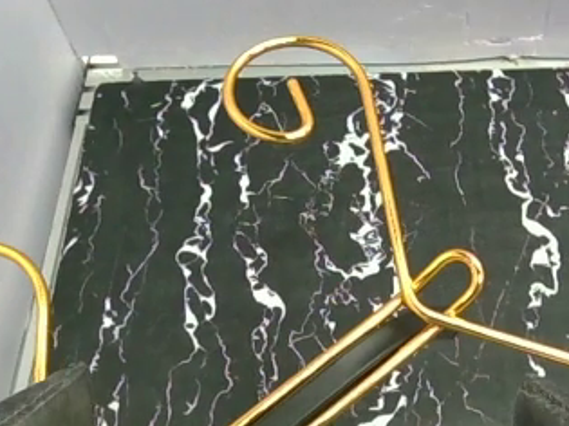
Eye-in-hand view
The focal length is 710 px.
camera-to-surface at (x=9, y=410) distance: 115 mm.
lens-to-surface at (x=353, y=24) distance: 669 mm.
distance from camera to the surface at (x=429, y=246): 563 mm.
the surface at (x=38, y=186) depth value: 627 mm.
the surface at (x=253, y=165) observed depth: 627 mm.
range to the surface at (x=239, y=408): 505 mm.
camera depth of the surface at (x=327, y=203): 596 mm.
